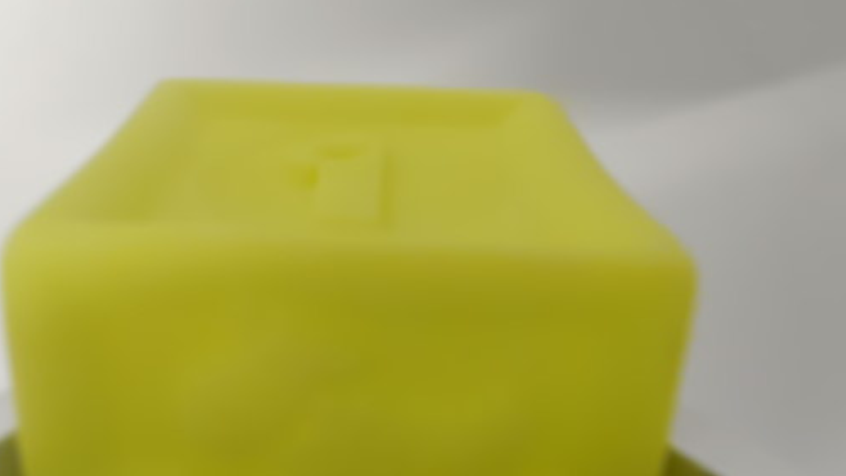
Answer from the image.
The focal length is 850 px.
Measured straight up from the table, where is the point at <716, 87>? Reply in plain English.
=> Its height is 0.0 centimeters.
